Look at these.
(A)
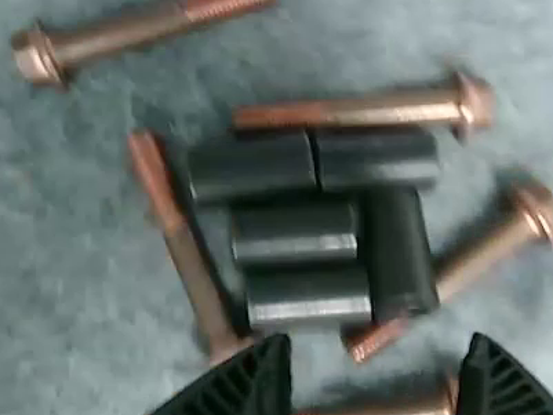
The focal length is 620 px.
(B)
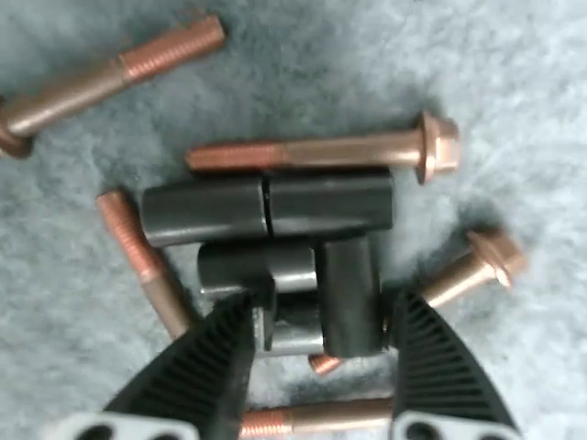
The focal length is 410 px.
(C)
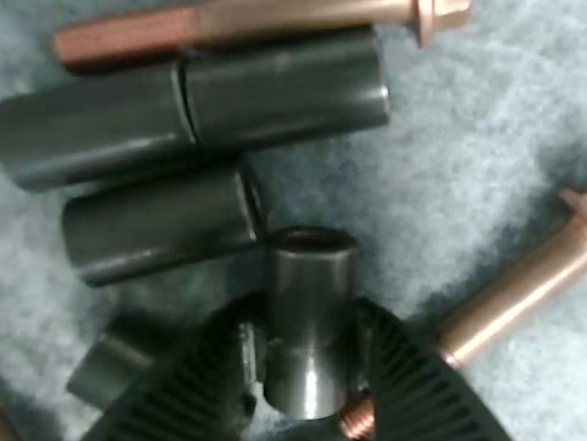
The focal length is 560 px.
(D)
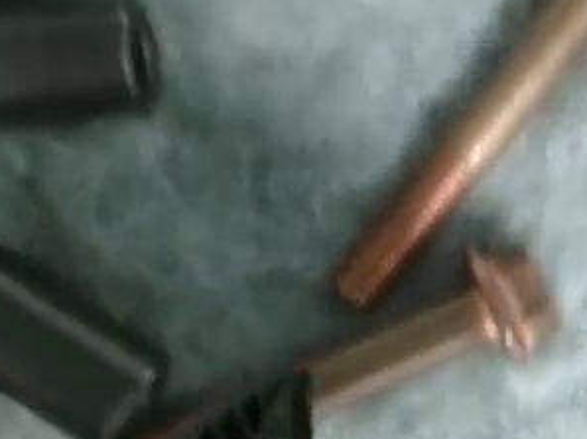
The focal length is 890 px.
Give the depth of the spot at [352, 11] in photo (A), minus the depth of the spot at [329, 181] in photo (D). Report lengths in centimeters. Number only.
4.7
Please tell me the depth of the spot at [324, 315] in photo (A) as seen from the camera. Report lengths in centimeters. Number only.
16.4
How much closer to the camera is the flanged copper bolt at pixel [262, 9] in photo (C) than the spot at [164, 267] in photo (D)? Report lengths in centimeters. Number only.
4.7
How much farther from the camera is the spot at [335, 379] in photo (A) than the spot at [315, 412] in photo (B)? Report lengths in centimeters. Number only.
4.1
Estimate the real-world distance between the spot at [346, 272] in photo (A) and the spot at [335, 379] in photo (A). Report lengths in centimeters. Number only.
3.4
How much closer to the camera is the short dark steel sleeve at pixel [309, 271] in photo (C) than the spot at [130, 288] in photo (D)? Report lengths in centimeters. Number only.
4.3
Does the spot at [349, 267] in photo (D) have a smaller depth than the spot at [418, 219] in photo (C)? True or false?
False.
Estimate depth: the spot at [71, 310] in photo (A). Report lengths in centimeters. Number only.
17.8
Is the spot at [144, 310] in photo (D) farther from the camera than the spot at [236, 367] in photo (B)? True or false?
True.
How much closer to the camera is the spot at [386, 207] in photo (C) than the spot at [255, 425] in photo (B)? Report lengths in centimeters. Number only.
2.6
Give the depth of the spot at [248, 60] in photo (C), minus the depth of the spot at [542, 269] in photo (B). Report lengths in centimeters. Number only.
-2.6
